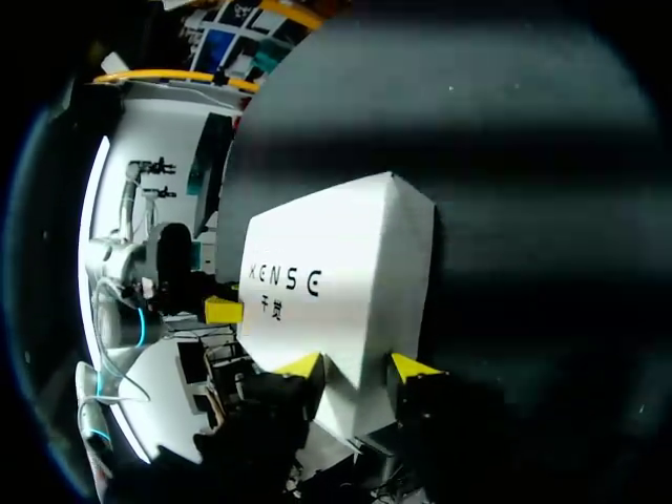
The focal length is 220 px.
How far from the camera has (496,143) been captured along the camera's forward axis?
91 mm

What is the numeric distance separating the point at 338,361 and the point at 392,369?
2.8 cm

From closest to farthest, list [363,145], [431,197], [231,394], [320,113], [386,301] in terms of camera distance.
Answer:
[386,301]
[431,197]
[363,145]
[320,113]
[231,394]

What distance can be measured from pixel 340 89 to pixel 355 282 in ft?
0.743

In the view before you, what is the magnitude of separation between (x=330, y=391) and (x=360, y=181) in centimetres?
11.5

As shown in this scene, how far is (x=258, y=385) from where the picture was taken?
0.070 meters

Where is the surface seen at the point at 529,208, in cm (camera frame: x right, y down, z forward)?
(9.1, -3.1, 8.2)

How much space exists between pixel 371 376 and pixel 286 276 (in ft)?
0.292

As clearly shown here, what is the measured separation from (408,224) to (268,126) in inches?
15.57

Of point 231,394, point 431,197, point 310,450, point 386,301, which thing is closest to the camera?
point 386,301

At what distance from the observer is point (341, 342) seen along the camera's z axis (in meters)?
0.108

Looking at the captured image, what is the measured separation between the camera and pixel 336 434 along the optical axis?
105 mm

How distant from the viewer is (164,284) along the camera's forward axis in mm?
193

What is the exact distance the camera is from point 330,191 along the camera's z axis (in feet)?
0.407

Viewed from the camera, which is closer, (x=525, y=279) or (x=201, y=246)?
(x=525, y=279)

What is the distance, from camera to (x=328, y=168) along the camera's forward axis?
0.649ft

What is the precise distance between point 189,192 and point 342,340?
237.0 cm

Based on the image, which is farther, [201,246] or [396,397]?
[201,246]

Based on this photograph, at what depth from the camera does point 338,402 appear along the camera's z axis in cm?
10.6

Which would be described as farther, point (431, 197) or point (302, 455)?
point (302, 455)

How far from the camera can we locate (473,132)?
100mm

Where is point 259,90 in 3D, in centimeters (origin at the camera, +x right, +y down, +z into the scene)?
(-28.0, -54.7, 46.4)

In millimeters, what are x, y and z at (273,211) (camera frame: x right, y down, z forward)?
(-70, -52, 185)
